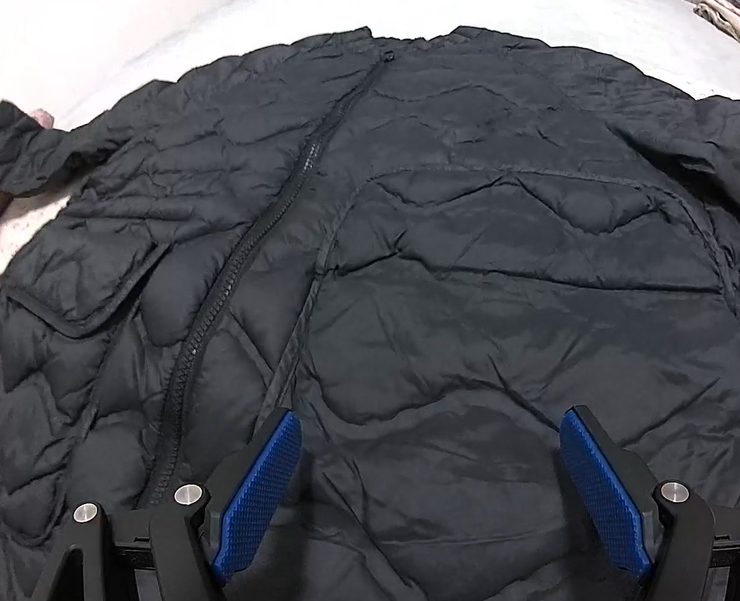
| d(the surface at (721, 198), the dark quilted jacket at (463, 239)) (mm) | 201 |
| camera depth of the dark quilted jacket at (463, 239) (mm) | 194 |
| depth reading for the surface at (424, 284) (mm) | 182 |
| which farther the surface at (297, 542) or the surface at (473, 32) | surface at (473, 32) |
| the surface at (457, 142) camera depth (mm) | 249 |
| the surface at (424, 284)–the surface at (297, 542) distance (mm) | 122 |
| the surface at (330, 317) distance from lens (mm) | 182 |
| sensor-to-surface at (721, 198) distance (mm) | 194 |
